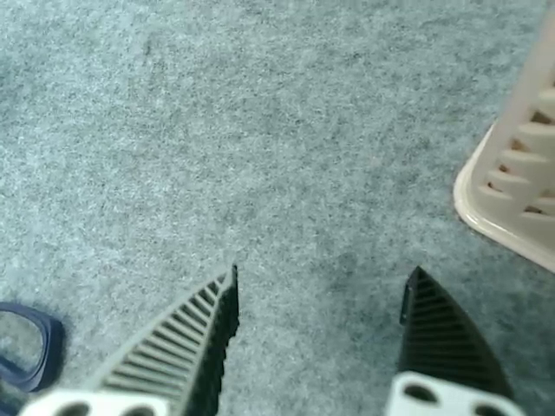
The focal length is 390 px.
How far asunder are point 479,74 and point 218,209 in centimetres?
13.5

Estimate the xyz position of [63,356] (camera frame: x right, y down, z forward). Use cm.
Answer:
(-9.3, 6.8, 17.9)

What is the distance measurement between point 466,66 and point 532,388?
0.140 metres

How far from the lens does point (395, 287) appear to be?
0.549ft

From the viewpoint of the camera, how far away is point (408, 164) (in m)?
0.178

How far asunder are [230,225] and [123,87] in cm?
9.4

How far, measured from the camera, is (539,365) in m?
0.154

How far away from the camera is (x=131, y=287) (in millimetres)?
183

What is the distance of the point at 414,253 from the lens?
0.170 metres

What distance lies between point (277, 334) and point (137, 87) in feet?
0.464

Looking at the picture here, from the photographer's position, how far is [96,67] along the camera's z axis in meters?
0.213

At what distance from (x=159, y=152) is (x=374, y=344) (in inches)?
5.22

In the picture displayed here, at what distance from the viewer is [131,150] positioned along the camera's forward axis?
197 mm

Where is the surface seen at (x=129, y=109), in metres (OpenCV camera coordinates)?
(-0.072, -0.049, 0.202)

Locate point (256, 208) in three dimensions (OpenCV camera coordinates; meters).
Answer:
(-0.007, 0.001, 0.183)

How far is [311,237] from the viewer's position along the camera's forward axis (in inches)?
6.96

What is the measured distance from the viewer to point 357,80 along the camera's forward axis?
7.44 inches

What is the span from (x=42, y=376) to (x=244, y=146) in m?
0.134
